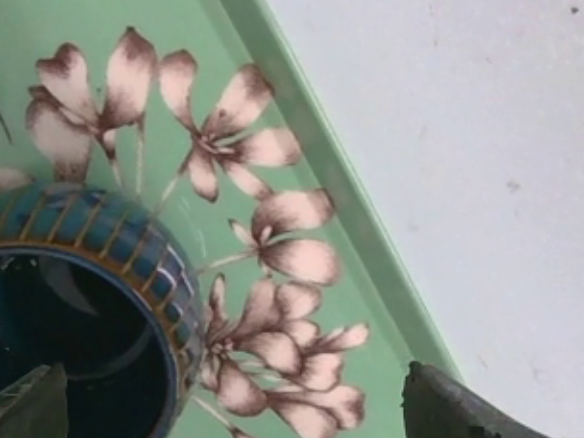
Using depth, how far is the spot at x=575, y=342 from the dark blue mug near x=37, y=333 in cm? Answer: 18.8
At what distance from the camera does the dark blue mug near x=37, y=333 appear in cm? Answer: 24.9
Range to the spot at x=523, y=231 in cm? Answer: 25.6
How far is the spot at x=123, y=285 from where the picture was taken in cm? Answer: 18.3
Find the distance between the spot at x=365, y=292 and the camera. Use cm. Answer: 25.6
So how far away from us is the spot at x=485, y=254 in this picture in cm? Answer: 25.7
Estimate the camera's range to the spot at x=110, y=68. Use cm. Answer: 23.1
